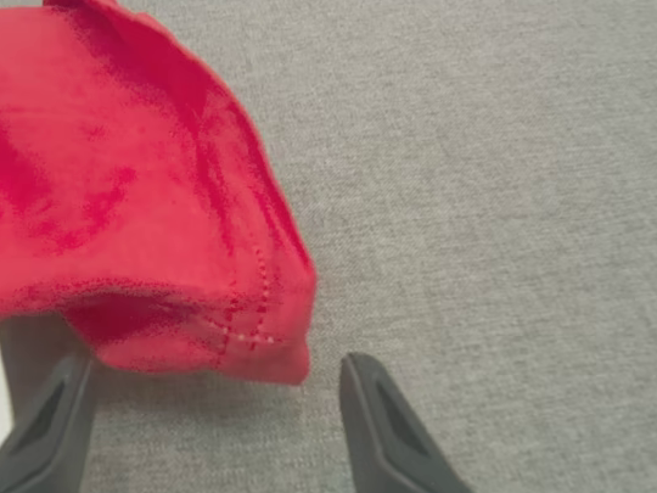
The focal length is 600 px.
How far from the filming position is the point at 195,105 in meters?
0.138

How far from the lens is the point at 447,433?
135 millimetres

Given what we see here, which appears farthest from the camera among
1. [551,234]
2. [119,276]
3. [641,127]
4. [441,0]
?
[441,0]

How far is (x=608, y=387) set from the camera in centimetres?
14.7

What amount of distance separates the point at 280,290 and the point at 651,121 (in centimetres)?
15.7

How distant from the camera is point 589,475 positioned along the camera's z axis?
13.3 cm

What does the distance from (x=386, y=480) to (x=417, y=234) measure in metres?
0.097

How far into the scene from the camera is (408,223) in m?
0.173

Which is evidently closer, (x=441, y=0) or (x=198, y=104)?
(x=198, y=104)

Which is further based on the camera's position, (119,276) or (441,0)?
(441,0)

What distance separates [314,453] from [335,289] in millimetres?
45

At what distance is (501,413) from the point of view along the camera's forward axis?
0.458ft

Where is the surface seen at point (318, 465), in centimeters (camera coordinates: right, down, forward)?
(-0.2, 4.7, 12.6)

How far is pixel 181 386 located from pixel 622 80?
181 millimetres

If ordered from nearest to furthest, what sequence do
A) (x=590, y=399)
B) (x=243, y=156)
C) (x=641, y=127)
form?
(x=243, y=156)
(x=590, y=399)
(x=641, y=127)

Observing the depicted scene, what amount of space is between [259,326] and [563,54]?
182mm

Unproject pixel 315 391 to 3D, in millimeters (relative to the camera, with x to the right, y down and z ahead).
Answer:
(-3, 33, 136)

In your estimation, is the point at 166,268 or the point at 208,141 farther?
the point at 208,141

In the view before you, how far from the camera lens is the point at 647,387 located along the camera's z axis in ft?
0.484

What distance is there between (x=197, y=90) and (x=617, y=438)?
0.120m

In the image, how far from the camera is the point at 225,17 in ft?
0.835

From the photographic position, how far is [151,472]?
0.395 ft

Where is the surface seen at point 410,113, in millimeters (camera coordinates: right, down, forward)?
(25, -42, 208)
